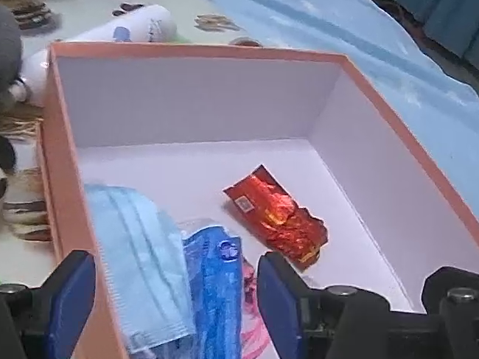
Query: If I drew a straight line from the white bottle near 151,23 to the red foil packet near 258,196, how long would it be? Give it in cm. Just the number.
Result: 25.0
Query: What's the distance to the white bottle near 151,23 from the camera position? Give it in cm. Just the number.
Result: 63.7
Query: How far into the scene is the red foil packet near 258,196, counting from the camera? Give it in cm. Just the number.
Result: 51.0
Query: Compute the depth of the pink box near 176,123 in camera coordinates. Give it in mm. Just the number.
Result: 549
